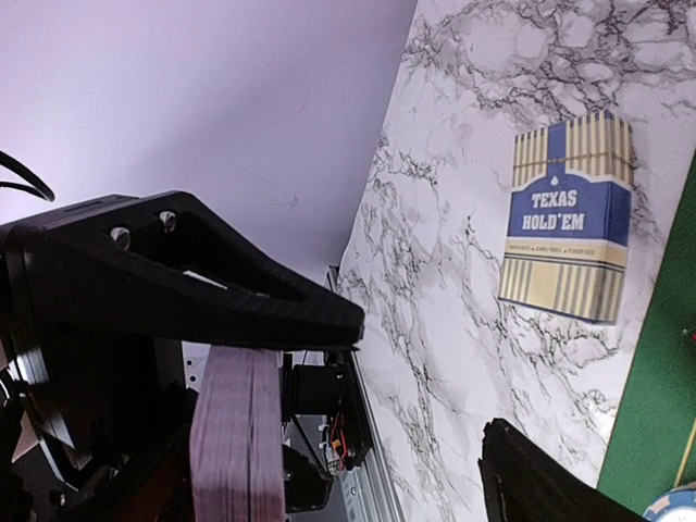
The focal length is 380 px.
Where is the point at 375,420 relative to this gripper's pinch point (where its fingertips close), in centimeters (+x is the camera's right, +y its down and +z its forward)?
(3.6, 11.1, 25.8)

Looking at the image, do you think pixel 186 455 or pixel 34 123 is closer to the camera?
pixel 186 455

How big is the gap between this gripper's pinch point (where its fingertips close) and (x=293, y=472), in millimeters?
33

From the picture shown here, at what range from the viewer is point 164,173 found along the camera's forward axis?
48.5 cm

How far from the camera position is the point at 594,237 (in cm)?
12.7

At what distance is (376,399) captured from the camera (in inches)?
14.13

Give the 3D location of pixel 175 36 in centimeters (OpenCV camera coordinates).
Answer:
(-20.7, -28.1, 38.8)

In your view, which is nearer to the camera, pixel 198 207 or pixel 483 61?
pixel 198 207

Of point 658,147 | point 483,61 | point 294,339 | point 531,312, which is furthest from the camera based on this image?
point 483,61

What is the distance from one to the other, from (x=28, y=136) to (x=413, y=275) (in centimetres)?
56.9

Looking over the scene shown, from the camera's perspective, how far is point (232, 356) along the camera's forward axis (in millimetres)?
75

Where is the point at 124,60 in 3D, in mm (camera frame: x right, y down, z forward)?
(-281, -259, 388)

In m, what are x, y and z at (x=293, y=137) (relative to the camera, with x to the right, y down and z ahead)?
(-0.063, -0.164, 0.490)

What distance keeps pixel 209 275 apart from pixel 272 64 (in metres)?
0.411

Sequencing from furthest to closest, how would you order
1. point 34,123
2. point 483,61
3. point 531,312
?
point 34,123 → point 483,61 → point 531,312

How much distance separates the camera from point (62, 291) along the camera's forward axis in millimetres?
68

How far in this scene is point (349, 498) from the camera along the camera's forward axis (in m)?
0.377

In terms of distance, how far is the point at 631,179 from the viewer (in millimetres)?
126

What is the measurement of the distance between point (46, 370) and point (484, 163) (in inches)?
10.23

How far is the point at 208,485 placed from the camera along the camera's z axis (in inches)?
1.81

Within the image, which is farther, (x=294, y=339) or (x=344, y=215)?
(x=344, y=215)

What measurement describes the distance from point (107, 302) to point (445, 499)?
0.812 feet

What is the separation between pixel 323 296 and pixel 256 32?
0.439 meters

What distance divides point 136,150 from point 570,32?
1.682 feet

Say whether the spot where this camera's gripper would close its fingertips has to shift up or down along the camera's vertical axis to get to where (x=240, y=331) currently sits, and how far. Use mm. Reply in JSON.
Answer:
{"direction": "up", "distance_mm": 36}

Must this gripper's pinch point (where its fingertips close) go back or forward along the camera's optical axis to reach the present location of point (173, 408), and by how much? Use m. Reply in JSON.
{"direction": "forward", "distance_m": 0.046}

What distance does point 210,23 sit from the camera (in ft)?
1.272
